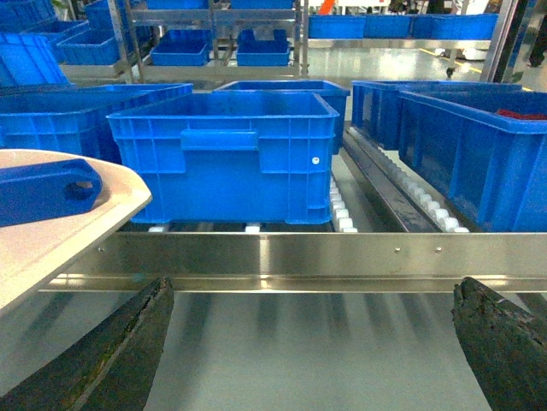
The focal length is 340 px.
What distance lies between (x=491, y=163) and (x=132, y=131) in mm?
502

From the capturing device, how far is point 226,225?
0.543 meters

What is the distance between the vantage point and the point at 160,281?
3.71 inches

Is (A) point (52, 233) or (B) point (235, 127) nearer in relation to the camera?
(A) point (52, 233)

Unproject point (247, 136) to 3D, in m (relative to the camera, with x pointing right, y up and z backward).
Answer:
(-0.044, 0.100, -0.449)

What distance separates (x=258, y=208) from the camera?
0.514 metres

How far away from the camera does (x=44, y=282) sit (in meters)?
0.234

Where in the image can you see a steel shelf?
[342,258]

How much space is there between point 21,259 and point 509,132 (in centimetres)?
55.3

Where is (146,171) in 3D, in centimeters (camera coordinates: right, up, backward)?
(-19.2, 5.9, -48.6)

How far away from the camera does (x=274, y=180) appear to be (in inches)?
19.33

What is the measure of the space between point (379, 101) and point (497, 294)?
0.938m

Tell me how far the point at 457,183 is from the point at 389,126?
0.378 metres

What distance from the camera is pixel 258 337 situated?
75.2cm

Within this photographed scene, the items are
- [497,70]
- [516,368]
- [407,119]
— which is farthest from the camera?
[497,70]

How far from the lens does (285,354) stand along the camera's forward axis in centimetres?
71.7

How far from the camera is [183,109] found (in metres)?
0.769

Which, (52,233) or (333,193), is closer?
(52,233)
